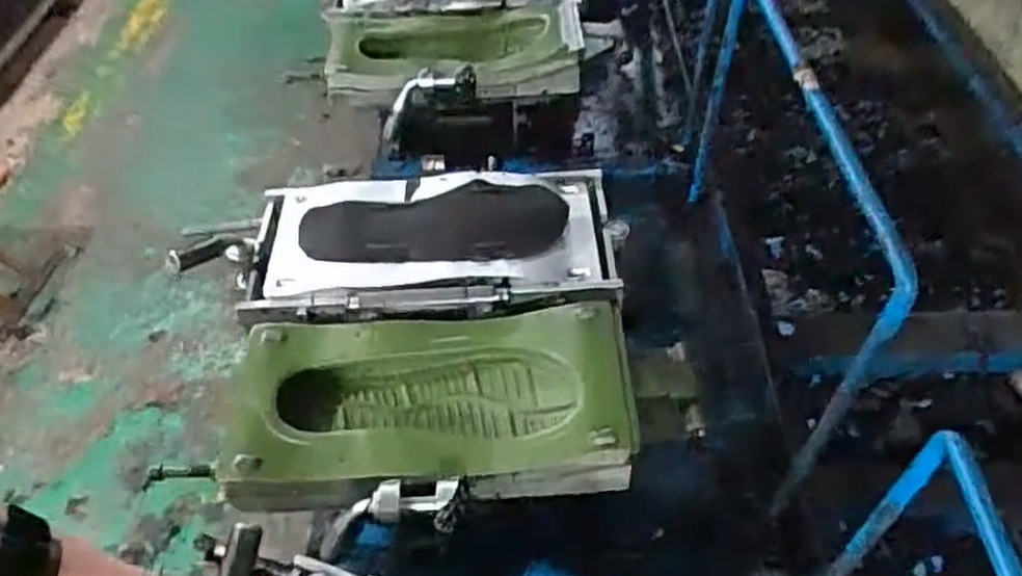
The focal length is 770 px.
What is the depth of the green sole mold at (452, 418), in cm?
72.2
